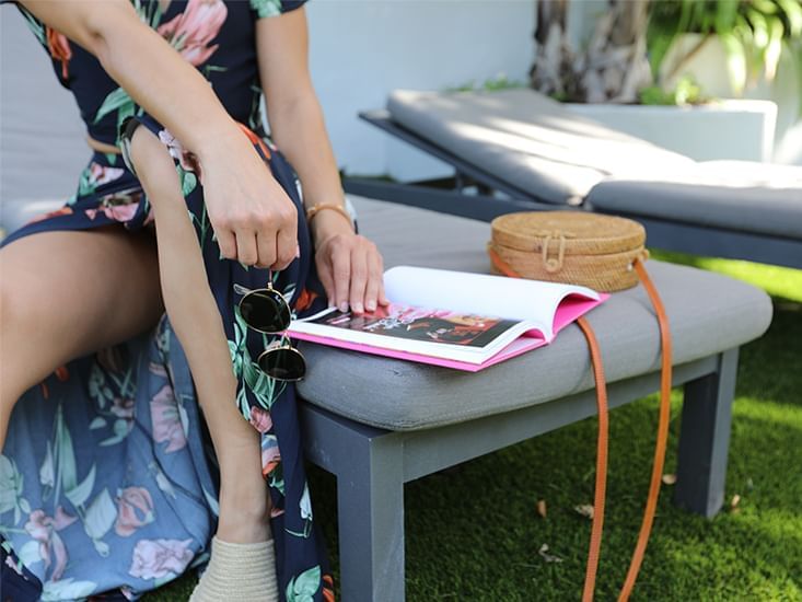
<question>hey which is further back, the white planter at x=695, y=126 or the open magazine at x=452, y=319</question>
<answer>the white planter</answer>
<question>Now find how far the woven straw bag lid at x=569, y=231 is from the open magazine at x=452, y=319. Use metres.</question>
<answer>0.30 meters</answer>
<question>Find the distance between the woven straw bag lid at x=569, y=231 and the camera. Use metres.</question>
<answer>1.70 meters</answer>
